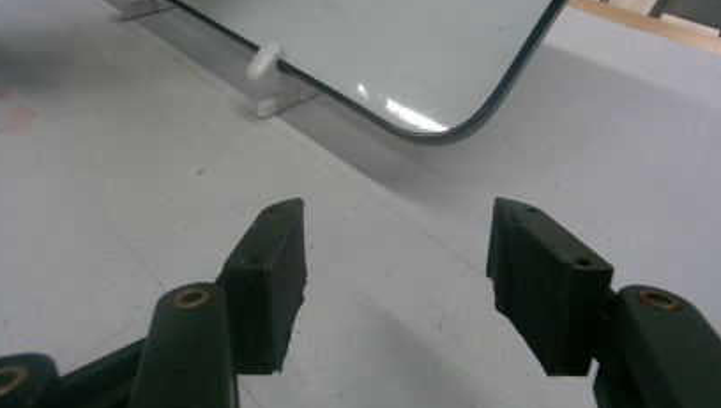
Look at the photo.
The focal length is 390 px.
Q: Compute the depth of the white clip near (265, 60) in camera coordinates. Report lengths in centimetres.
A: 19.8
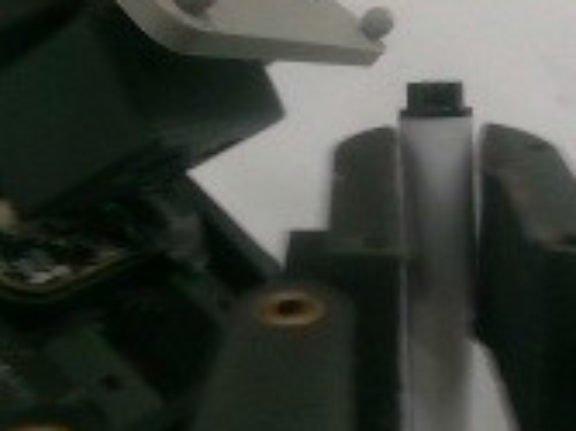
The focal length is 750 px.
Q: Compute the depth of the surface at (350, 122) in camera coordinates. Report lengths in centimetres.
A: 30.3
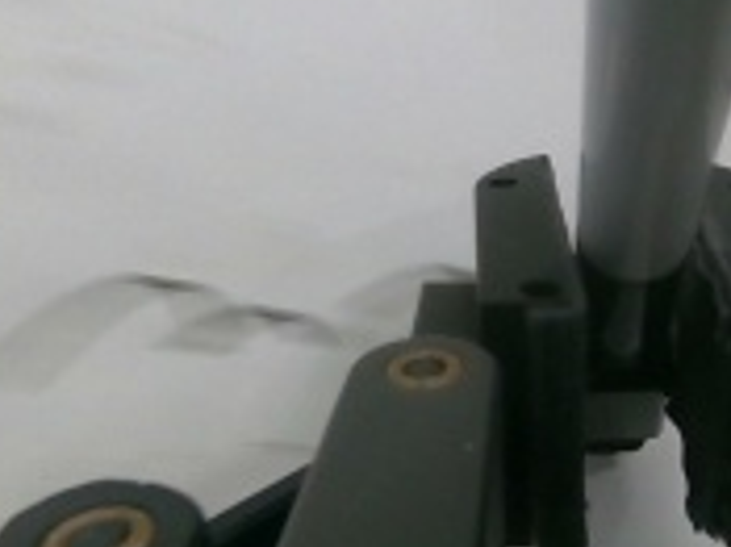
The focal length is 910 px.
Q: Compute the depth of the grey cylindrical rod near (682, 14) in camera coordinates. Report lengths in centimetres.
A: 6.5
